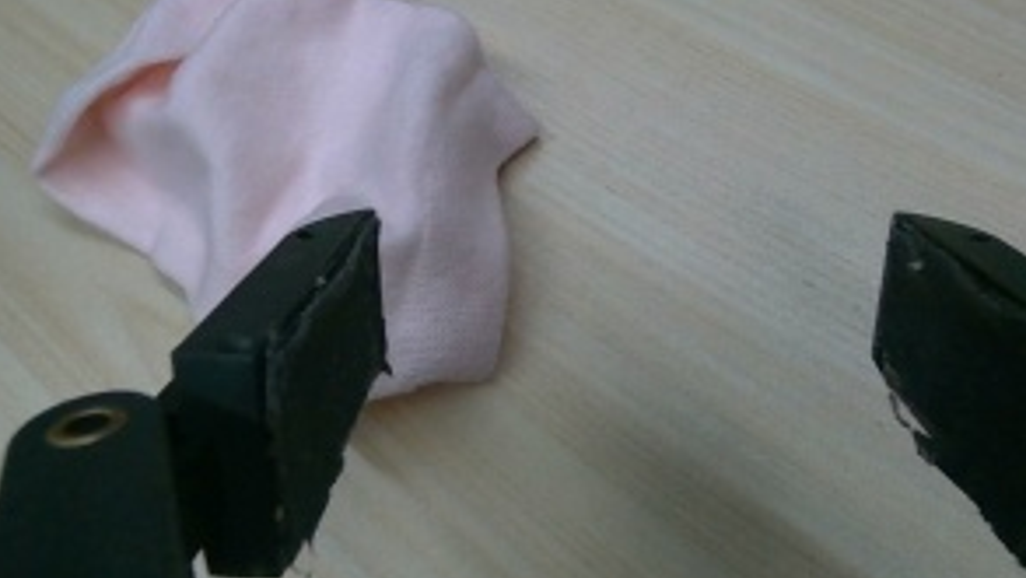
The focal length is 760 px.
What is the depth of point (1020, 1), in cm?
17.1
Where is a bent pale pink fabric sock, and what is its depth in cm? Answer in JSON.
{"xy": [292, 99], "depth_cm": 16.0}
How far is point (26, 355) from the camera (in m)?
0.163
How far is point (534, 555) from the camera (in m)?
0.135
